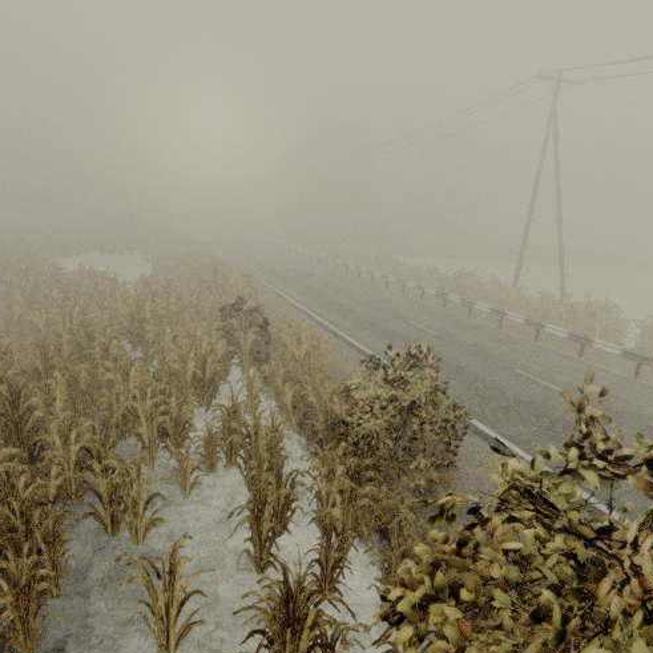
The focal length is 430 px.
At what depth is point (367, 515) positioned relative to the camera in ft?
22.8

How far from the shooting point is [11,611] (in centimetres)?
437

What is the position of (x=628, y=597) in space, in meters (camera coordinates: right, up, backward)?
(1.83, -1.65, -2.62)

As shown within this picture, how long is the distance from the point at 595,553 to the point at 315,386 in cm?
710

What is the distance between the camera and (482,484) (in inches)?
327

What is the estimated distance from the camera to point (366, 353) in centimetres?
1510

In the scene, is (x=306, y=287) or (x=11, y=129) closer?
(x=306, y=287)

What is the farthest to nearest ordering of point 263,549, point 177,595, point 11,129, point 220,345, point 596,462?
point 11,129, point 220,345, point 263,549, point 177,595, point 596,462

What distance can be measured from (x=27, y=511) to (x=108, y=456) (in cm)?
150

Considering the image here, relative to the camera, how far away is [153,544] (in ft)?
21.8

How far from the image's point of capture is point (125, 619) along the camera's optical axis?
212 inches

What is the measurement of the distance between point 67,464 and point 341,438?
4986 millimetres

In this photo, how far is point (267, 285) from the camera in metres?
26.5

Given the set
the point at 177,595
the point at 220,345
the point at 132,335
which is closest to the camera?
the point at 177,595

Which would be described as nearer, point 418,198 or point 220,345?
point 220,345

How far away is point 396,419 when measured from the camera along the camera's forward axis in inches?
309

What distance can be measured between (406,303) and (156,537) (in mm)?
18200

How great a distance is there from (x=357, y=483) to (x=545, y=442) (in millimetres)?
5208

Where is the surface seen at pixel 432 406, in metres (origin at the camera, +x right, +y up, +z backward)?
(1.86, -1.42, -7.55)

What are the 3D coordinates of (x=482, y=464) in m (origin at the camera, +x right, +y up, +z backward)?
(3.24, -2.91, -8.97)

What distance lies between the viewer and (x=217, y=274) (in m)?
20.9

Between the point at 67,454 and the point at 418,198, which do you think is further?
the point at 418,198
